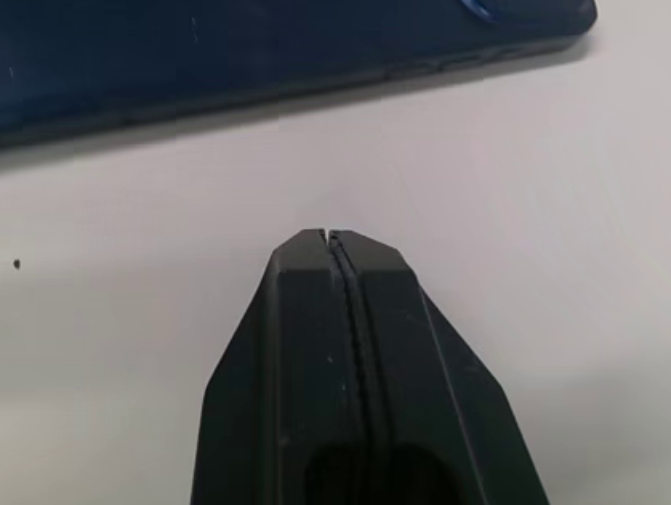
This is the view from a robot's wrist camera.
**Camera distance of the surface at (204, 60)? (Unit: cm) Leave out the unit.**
10.8

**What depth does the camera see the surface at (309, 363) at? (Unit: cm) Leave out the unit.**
6.4

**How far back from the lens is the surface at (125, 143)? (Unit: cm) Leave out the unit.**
10.2

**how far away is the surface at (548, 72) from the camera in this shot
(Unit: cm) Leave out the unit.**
15.9

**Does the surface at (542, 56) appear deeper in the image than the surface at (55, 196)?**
yes

